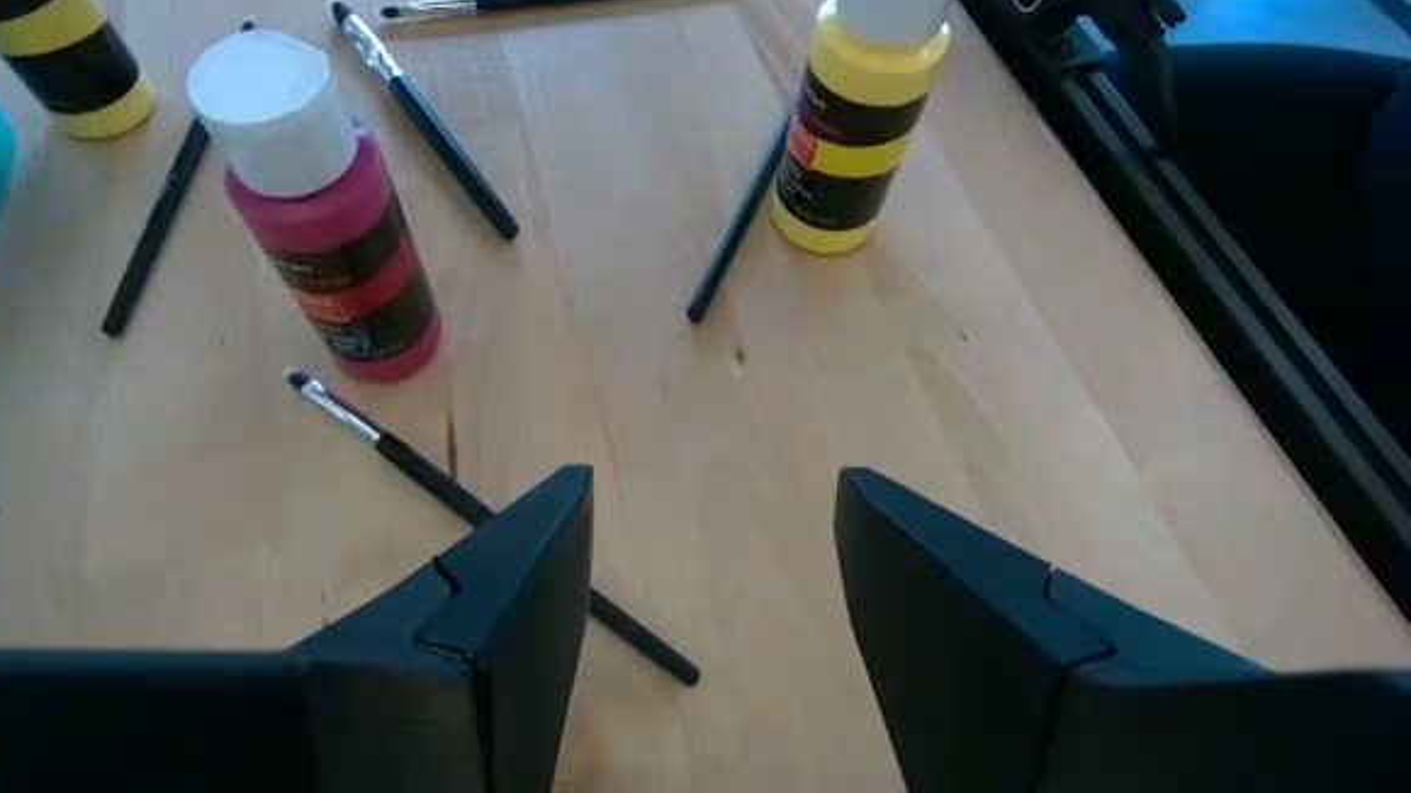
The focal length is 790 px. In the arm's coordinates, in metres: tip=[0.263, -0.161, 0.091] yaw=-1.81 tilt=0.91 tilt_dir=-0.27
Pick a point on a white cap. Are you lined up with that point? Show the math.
White cap: at (261, 83)
Spot straight below the gripper: (667, 654)
Offset right in the picture ≈ -0.084 m
Offset up in the picture ≈ 0.082 m
Picture right, in the arm's axes = (cos(yaw), sin(yaw)) = (cos(-1.81), sin(-1.81)) = (-0.237, -0.972)
Picture up, in the arm's axes = (-sin(yaw), cos(yaw)) = (0.972, -0.237)
Move = offset right · picture right + offset up · picture up = -0.084 · (-0.237, -0.972) + 0.082 · (0.972, -0.237) = (0.100, 0.062) m
Target = tip + move = (0.263, -0.161) + (0.100, 0.062) = (0.363, -0.099) m
Length of the move = √(0.100² + 0.062²) = 0.118 m
Lined up (within 0.02 m)? 0.118 ≥ 0.02, so no
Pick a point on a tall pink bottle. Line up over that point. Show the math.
Tall pink bottle: at (310, 188)
Spot straight below the gripper: (667, 654)
Offset right in the picture ≈ -0.078 m
Offset up in the picture ≈ 0.075 m
Picture right, in the arm's axes = (cos(yaw), sin(yaw)) = (cos(-1.81), sin(-1.81)) = (-0.237, -0.972)
Picture up, in the arm's axes = (-sin(yaw), cos(yaw)) = (0.972, -0.237)
Move = offset right · picture right + offset up · picture up = -0.078 · (-0.237, -0.972) + 0.075 · (0.972, -0.237) = (0.091, 0.058) m
Target = tip + move = (0.263, -0.161) + (0.091, 0.058) = (0.354, -0.103) m
Length of the move = √(0.091² + 0.058²) = 0.108 m
Lined up before the move (within 0.02 m)? 0.108 ≥ 0.02, so no
